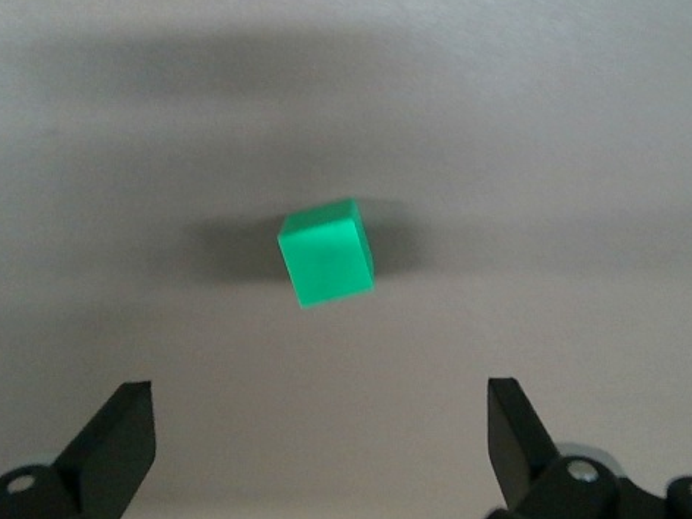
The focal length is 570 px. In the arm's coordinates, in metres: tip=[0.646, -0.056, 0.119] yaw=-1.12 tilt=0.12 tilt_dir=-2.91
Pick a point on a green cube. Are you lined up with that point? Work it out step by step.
Green cube: at (326, 252)
Where the gripper would land: (337, 268)
Gap right in the picture: about -0.004 m
Gap up in the picture: about 0.008 m
Picture right, in the arm's axes = (cos(yaw), sin(yaw)) = (cos(-1.12), sin(-1.12)) = (0.436, -0.900)
Picture up, in the arm's axes = (-sin(yaw), cos(yaw)) = (0.900, 0.436)
Move = gap right * picture right + gap up * picture up = -0.004 * (0.436, -0.900) + 0.008 * (0.900, 0.436) = (0.005, 0.007) m
New position = tip + move = (0.646, -0.056) + (0.005, 0.007) = (0.651, -0.049) m
Distance to move = sqrt(0.005^2 + 0.007^2) = 0.009 m
Lined up (within 0.02 m)? 0.009 < 0.02, so yes
